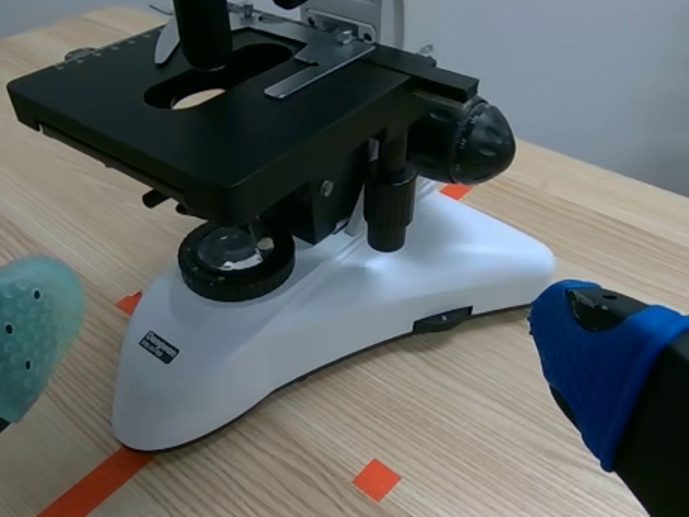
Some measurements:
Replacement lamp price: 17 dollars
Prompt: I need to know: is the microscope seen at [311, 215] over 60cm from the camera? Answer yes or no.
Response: No

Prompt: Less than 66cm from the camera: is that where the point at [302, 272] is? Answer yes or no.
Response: Yes

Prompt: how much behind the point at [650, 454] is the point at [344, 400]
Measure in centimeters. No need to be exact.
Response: 27cm.

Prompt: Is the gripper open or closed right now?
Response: It's open.

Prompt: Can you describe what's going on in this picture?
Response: A black and white microscope stands on a light wooden table marked with pieces of orange-red tape. Two gripper fingers reach in from the sides, one with a pale teal tip and the other black with a blue covering. Behind the table is a plain grayish wall.

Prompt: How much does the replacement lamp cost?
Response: The replacement lamp costs 17 dollars.

